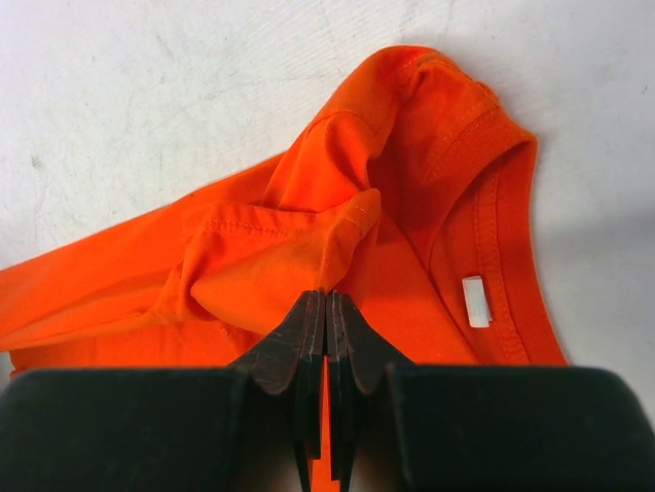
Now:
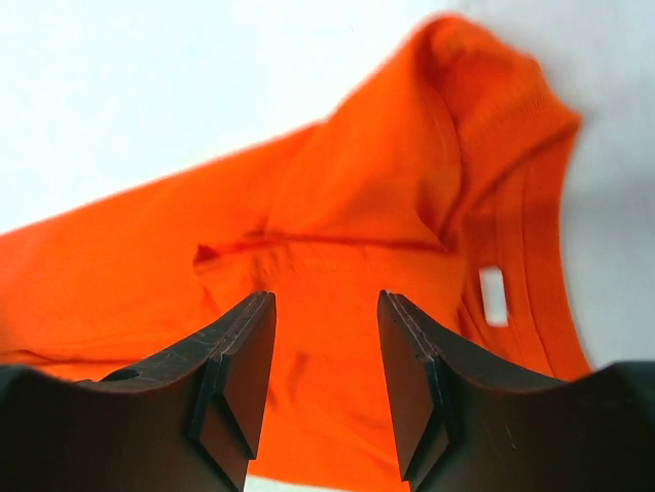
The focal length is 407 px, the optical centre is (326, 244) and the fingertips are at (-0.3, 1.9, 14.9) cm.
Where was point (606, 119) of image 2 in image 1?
[561, 142]
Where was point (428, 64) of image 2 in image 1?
[391, 81]
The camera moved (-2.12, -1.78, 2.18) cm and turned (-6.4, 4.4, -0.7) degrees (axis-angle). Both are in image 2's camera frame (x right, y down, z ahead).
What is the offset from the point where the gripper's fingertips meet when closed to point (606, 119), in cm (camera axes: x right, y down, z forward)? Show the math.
Same point in image 1: (561, 142)
Lens distortion: small
Without the rotation = (561, 142) rotated by (6.4, -4.4, 0.7) degrees = (530, 100)
Shift in x = 530 - 606 = -76 px
Pixels from centre = 530 - 326 = 204 px
Depth = (focal length * move right - pixels from centre * move ahead) / shift = (407 * (-2.12) - 204 * 2.18) / (-76) = (-862.84 - 444.72) / (-76) = -1307.56 / (-76) = 17.2 cm
Right of the camera ≈ 12.0 cm
Down from the camera ≈ -5.4 cm
Offset = (right, down, depth) - fingertips = (12.0, -5.4, 17.2) - (-0.3, 1.9, 14.9) = (12.3, -7.3, 2.3) cm
Between the fingers? no
